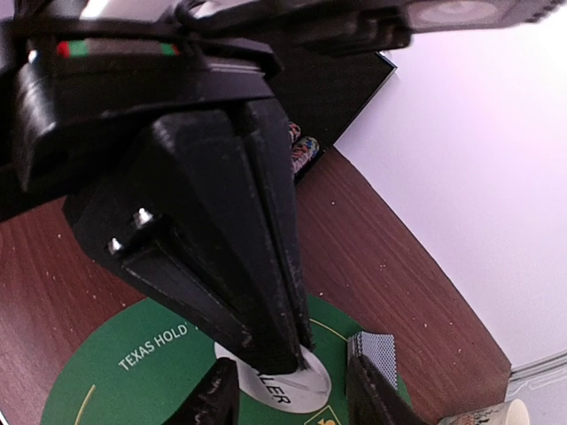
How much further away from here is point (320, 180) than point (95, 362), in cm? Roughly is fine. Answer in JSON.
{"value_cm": 32}
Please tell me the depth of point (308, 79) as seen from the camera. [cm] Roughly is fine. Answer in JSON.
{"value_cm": 52}
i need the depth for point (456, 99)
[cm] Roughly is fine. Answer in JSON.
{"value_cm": 45}
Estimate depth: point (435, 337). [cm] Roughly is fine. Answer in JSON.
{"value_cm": 47}
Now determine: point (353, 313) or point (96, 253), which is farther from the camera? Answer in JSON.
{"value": "point (353, 313)"}
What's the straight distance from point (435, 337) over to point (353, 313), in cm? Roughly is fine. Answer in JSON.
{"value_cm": 19}
